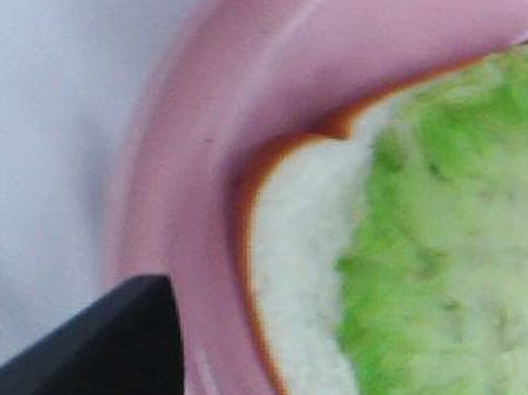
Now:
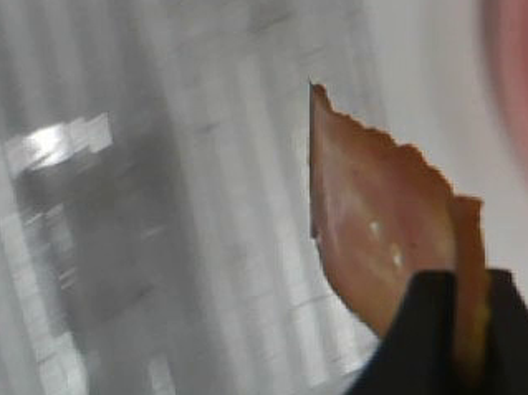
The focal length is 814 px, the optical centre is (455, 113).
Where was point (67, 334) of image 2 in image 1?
out of view
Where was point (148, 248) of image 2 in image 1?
out of view
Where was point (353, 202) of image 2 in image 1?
out of view
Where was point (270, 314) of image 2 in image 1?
out of view
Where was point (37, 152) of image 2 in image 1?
out of view
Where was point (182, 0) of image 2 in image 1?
out of view
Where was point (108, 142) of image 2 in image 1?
out of view
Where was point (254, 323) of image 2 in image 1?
out of view
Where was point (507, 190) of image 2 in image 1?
out of view
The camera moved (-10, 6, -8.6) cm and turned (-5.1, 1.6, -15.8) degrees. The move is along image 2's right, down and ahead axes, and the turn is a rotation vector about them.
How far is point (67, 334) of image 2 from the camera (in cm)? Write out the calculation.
In image 1: out of view, so can't triangulate
Estimated depth ~ 24.8 cm
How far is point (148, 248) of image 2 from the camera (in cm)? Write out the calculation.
In image 1: out of view, so can't triangulate
Estimated depth ~ 25.5 cm
